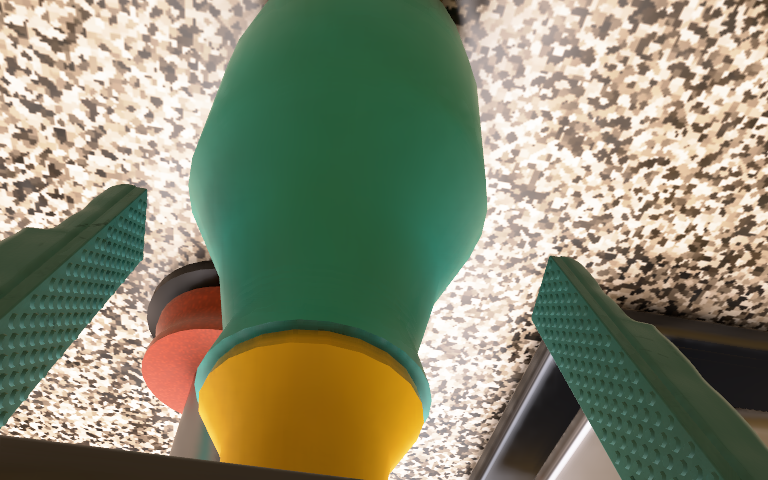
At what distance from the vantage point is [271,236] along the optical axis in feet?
0.56

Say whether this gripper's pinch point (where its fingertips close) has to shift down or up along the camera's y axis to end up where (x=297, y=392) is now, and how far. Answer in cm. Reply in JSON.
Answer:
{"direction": "down", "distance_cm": 2.8}

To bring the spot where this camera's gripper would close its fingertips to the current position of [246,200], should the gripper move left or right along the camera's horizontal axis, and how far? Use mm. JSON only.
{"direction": "left", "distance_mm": 28}

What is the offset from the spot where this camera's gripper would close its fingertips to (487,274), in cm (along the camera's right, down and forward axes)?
(7.5, 1.6, 18.3)

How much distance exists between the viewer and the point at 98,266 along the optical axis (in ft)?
0.54

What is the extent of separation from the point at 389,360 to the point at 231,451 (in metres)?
0.04

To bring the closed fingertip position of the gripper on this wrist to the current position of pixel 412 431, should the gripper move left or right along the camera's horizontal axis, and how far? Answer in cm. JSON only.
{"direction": "right", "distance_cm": 1.8}

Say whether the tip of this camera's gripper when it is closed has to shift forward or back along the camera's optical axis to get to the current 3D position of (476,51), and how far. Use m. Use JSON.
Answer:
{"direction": "forward", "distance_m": 0.093}

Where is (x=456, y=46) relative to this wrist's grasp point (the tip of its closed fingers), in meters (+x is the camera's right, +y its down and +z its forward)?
(0.040, -0.081, 0.043)

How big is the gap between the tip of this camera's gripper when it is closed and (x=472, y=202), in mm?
44

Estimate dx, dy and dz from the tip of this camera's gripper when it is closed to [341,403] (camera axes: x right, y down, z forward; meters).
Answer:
(0.002, 0.030, -0.069)

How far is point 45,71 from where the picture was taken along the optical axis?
0.31 meters

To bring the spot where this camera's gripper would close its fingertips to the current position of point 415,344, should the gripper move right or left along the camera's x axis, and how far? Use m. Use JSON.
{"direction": "right", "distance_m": 0.020}

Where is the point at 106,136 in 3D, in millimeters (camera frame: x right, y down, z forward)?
(-145, -54, 335)

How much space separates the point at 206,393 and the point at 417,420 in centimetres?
5.1

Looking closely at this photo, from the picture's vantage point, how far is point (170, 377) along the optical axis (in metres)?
0.39

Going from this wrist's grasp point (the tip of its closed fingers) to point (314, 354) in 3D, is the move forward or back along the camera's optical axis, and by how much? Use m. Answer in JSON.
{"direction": "back", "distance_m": 0.067}

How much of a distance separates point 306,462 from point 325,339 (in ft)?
0.09

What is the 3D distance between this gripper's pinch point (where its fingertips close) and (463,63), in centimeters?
9.5

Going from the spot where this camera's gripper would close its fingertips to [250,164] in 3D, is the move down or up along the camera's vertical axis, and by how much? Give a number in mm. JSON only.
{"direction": "up", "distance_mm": 27}
